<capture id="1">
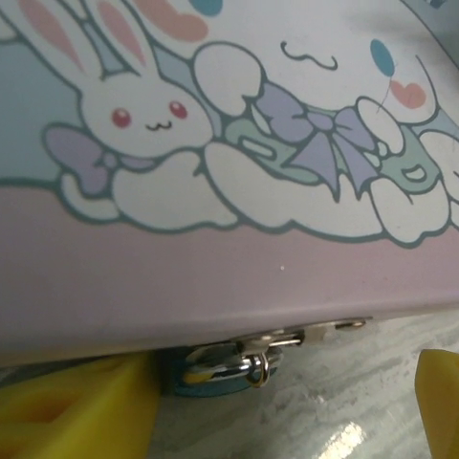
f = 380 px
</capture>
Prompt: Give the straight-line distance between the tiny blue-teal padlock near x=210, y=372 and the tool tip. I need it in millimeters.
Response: 18 millimeters

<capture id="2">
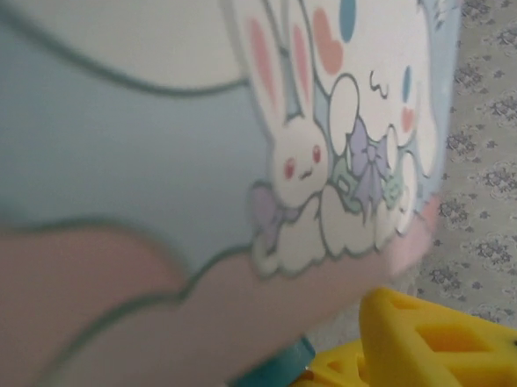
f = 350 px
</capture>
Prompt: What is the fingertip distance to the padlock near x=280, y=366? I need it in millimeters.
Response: 21 millimeters

